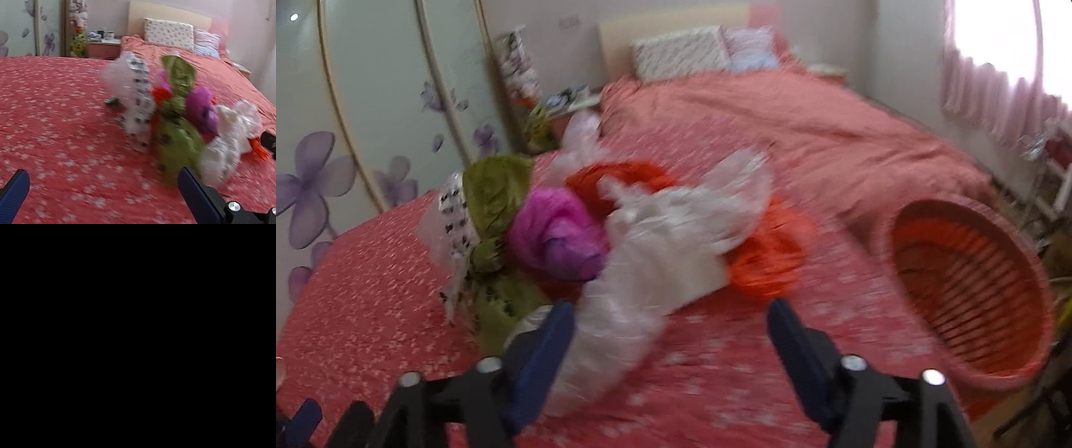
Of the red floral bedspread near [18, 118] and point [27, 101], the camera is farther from point [27, 101].
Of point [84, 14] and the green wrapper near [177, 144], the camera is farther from point [84, 14].
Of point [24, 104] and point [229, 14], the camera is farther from point [229, 14].
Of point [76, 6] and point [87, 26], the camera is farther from point [87, 26].
